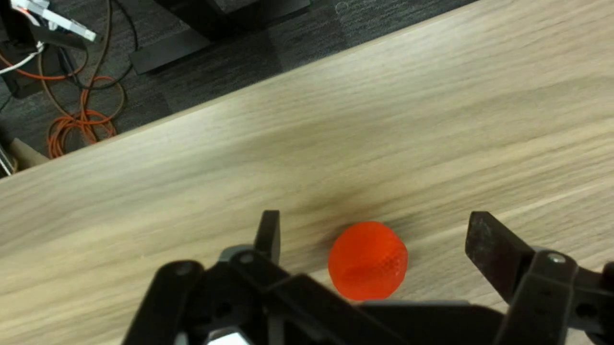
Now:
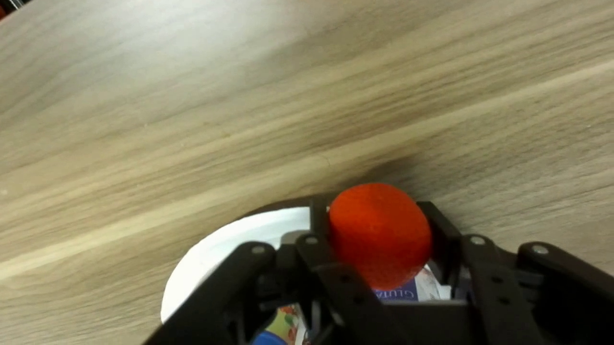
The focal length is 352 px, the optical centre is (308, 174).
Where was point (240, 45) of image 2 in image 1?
[232, 197]
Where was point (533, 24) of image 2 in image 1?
[439, 192]
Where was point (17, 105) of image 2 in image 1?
[20, 238]
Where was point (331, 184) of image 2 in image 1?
hidden
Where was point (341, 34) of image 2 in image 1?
[310, 193]
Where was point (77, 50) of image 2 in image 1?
[92, 195]
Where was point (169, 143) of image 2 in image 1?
hidden
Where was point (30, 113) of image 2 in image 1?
[30, 246]
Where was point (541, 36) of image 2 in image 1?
[444, 200]
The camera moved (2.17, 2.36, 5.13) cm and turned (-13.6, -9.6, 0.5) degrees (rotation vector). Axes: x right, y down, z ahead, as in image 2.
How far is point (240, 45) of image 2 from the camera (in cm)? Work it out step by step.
In image 1: (232, 197)
Lens distortion: small
With the camera's turn undone = (232, 197) rotated by (13.6, 9.6, -0.5) degrees = (292, 113)
Parallax in y = 113 - 45 = 68 px
Pixels from centre = 113 - 174 = -61 px
Depth = (focal length × move down - pixels from centre × move ahead) / parallax = (352 × 2.36 - (-61) × 5.13) / 68 = (830.72 - (-312.93)) / 68 = 1143.65 / 68 = 16.8 cm
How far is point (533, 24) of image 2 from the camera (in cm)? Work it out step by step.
In image 1: (439, 192)
Lens distortion: small
With the camera's turn undone = (439, 192) rotated by (13.6, 9.6, -0.5) degrees = (514, 104)
Parallax in y = 104 - 24 = 80 px
Pixels from centre = 104 - 174 = -70 px
Depth = (focal length × move down - pixels from centre × move ahead) / parallax = (352 × 2.36 - (-70) × 5.13) / 80 = (830.72 - (-359.1)) / 80 = 1189.82 / 80 = 14.9 cm
